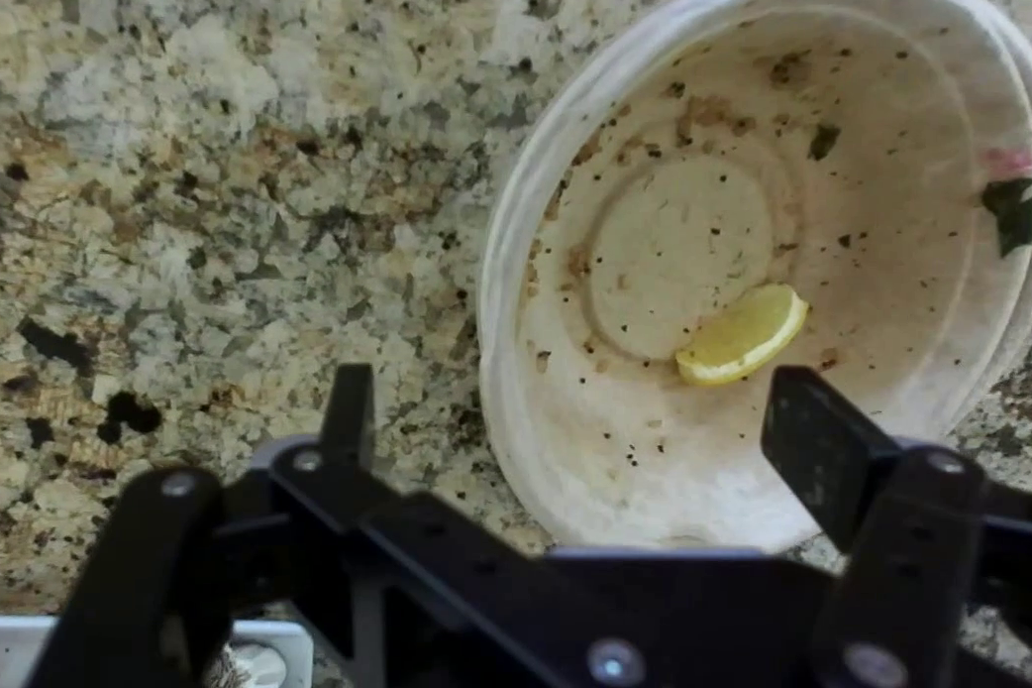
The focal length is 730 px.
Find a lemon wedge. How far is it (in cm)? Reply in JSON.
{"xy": [741, 336], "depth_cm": 28.9}
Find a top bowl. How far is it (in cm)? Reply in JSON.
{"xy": [680, 242], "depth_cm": 28.0}
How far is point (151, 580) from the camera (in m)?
0.09
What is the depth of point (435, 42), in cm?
26.5
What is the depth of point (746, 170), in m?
0.28
